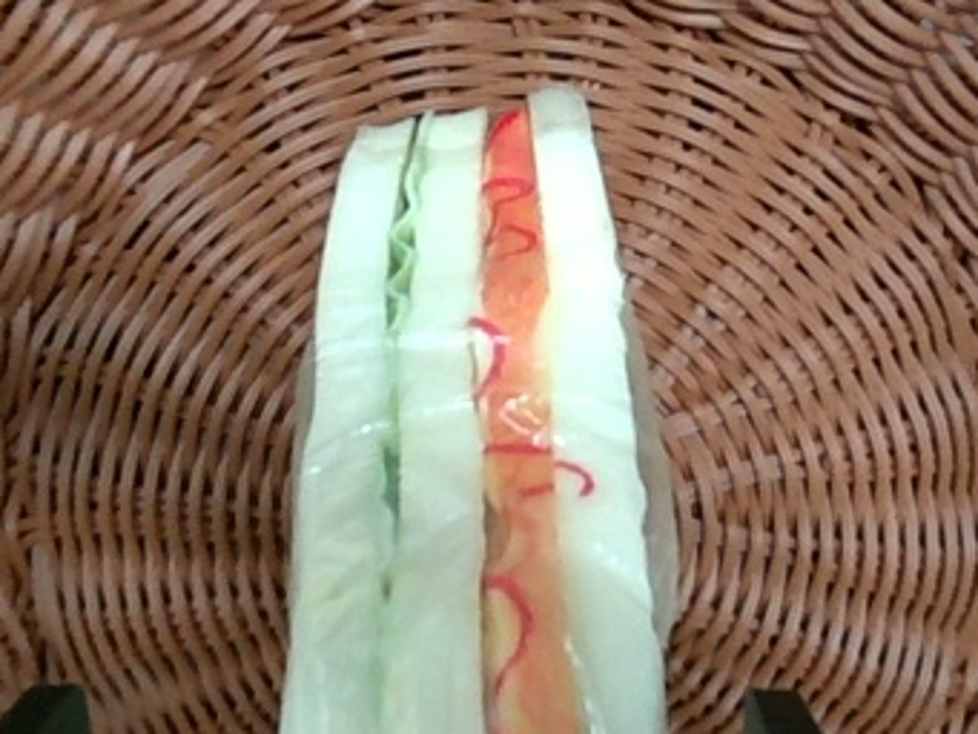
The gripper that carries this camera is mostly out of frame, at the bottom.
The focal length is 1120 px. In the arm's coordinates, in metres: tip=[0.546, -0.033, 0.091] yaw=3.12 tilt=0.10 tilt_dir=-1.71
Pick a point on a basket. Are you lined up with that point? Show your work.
Basket: pixel (959, 222)
Going straight down, the gripper lands at: (424, 706)
Gap right in the picture ~ 0.109 m
Gap up in the picture ~ 0.074 m
Picture right, in the arm's axes = (cos(yaw), sin(yaw)) = (cos(3.12), sin(3.12)) = (-1.000, 0.022)
Picture up, in the arm's axes = (-sin(yaw), cos(yaw)) = (-0.022, -1.000)
Move = gap right * picture right + gap up * picture up = 0.109 * (-1.000, 0.022) + 0.074 * (-0.022, -1.000) = (-0.111, -0.072) m
Target = tip + move = (0.546, -0.033) + (-0.111, -0.072) = (0.435, -0.105) m
Length of the move = sqrt((-0.111)**2 + (-0.072)**2) = 0.132 m
Lined up (within 0.02 m)? 0.132 >= 0.02, so no
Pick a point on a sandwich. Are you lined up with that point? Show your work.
Sandwich: pixel (477, 566)
Going straight down, the gripper lands at: (424, 706)
Gap right in the picture ~ 0.008 m
Gap up in the picture ~ 0.024 m
Picture right, in the arm's axes = (cos(yaw), sin(yaw)) = (cos(3.12), sin(3.12)) = (-1.000, 0.022)
Picture up, in the arm's axes = (-sin(yaw), cos(yaw)) = (-0.022, -1.000)
Move = gap right * picture right + gap up * picture up = 0.008 * (-1.000, 0.022) + 0.024 * (-0.022, -1.000) = (-0.009, -0.024) m
Target = tip + move = (0.546, -0.033) + (-0.009, -0.024) = (0.537, -0.057) m
Length of the move = sqrt((-0.009)**2 + (-0.024)**2) = 0.026 m
Lined up (within 0.02 m)? 0.026 >= 0.02, so no
